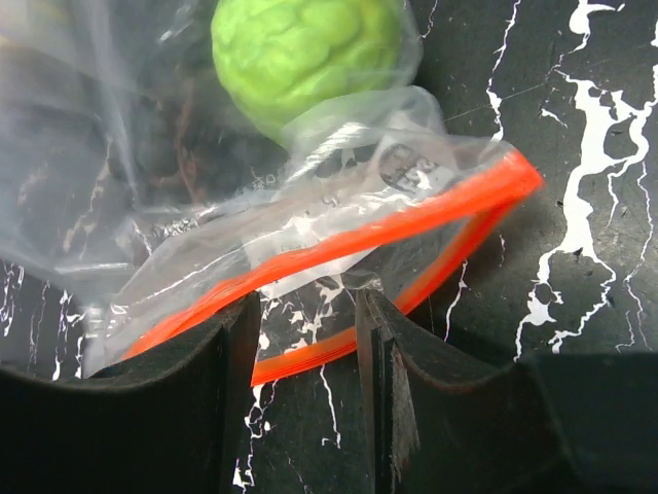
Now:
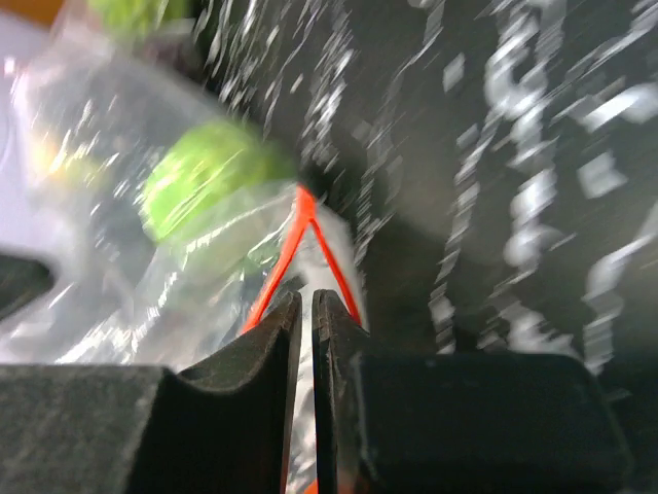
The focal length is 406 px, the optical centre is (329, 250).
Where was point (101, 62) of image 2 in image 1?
out of view
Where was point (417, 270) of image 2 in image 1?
[467, 68]
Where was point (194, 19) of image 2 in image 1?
out of view
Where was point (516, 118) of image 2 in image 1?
out of view
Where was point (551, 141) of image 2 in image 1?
out of view
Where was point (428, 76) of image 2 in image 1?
out of view
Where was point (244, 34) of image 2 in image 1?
out of view
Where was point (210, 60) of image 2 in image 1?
out of view
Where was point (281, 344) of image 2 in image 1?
on the gripper
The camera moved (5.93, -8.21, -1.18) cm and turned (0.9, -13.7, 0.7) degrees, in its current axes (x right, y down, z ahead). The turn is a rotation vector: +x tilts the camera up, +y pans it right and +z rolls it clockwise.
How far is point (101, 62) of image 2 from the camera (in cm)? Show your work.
Match in image 1: out of view, so can't triangulate
Estimated depth ≈ 25.2 cm
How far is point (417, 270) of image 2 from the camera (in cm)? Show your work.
Match in image 1: (467, 68)
Lens distortion: small
With the camera's turn undone = (467, 68) rotated by (-0.9, 13.7, -0.7) degrees = (583, 52)
Disparity in y = 52 − 270 = -218 px
Pixels from centre = 52 − 250 = -198 px
Depth = (focal length × move down − pixels from centre × move ahead) / disparity = (406 × (-8.21) − (-198) × (-1.18)) / (-218) = (-3333.26 − 233.64) / (-218) = -3566.9 / (-218) = 16.4 cm
